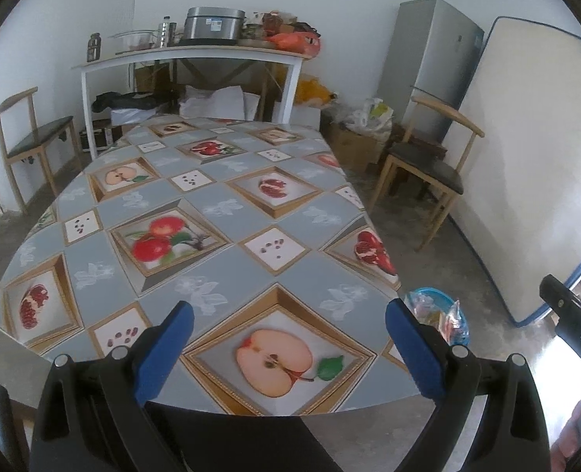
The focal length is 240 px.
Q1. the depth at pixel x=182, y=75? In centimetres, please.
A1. 159.7

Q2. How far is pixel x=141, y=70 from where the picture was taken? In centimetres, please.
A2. 120.3

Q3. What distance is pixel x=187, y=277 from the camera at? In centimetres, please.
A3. 24.2

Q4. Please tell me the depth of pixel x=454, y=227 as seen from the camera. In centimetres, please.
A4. 142.5

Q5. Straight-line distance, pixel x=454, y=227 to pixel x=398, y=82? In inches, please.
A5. 50.0

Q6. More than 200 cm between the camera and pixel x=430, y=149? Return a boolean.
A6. false

